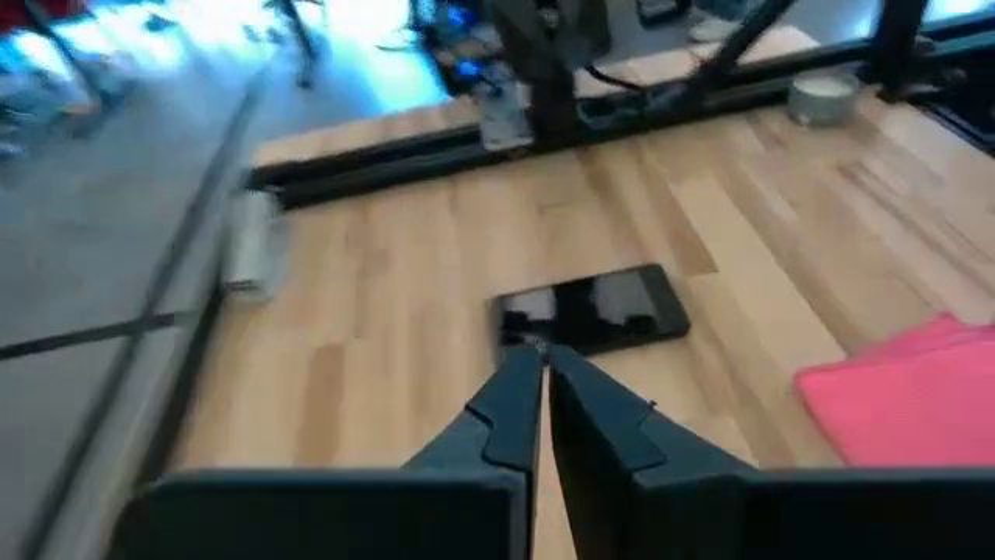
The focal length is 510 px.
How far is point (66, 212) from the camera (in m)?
2.528
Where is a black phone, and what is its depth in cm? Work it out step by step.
Pixel: (610, 311)
Endpoints: (496, 335), (677, 298)
Apparent size = sqrt((677 - 496)**2 + (335 - 298)**2) = 185 px
True size ~ 14.5 cm
Distance = focal length * true size / apparent size = 510 * 14.5 / 185 = 40.0 cm
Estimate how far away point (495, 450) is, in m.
0.062
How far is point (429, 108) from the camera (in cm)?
67.3
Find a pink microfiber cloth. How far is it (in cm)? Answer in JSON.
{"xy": [899, 402], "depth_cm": 31.2}
